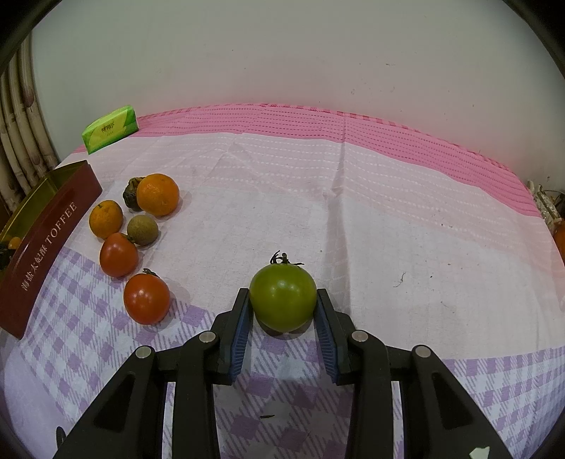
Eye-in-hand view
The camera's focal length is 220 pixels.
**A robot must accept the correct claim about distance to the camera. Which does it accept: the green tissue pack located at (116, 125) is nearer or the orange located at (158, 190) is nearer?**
The orange is nearer

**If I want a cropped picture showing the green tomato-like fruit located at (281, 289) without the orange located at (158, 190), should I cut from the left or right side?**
Left

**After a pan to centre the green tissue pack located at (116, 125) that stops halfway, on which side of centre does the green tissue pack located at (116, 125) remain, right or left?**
Left

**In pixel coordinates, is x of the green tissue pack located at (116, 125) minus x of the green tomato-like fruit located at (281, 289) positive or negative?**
Negative

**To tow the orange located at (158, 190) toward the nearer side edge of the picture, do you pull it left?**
Yes

